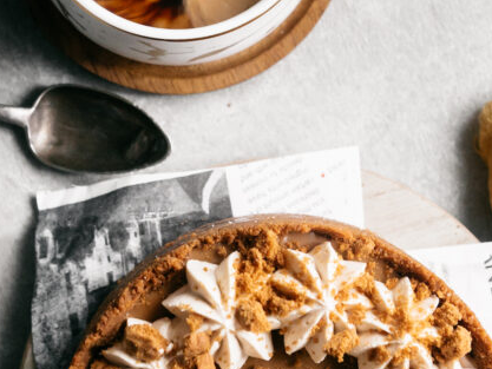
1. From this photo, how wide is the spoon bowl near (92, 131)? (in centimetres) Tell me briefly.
Around 2.7 cm across.
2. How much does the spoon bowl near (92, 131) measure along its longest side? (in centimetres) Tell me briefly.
Somewhere around 4.9 cm.
